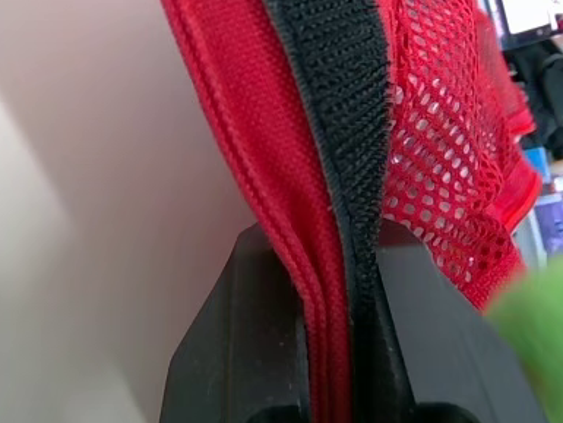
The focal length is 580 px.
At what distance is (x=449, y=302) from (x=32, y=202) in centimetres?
6.3

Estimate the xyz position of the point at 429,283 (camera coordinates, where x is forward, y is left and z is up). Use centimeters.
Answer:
(6.8, -1.7, -0.8)

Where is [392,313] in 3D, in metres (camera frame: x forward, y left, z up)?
(0.064, -0.012, -0.011)

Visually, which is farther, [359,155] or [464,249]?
[464,249]

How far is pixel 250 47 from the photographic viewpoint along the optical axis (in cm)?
6.1

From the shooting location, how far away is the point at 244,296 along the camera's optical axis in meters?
0.07

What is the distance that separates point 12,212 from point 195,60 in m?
0.04

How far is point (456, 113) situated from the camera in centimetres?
12.4

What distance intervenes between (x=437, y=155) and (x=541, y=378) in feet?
0.17

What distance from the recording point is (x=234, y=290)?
6.8cm

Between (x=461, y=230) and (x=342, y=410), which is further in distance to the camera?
(x=461, y=230)

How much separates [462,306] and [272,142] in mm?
29

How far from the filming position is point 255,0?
0.200 feet

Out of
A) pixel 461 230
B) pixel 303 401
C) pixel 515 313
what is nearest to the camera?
pixel 303 401

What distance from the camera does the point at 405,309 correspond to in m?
0.06

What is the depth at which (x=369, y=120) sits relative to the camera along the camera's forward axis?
73 mm

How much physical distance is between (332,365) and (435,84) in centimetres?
7.2

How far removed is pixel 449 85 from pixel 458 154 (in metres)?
0.01

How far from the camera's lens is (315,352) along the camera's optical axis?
0.07 metres

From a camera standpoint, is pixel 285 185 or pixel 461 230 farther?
pixel 461 230

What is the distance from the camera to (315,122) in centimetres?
6.4

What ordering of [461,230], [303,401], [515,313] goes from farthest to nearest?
[461,230] > [515,313] > [303,401]

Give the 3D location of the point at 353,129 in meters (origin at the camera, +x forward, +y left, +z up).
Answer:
(0.069, -0.009, 0.010)
